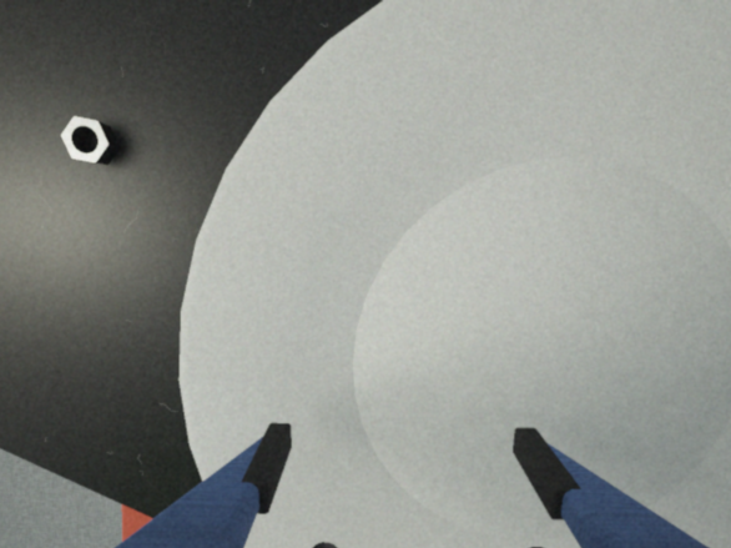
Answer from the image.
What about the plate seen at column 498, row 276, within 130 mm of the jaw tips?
Yes
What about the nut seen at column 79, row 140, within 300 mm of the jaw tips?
Yes
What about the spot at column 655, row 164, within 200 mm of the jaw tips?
Yes
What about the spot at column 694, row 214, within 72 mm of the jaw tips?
No
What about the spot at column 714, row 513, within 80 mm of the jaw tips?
No
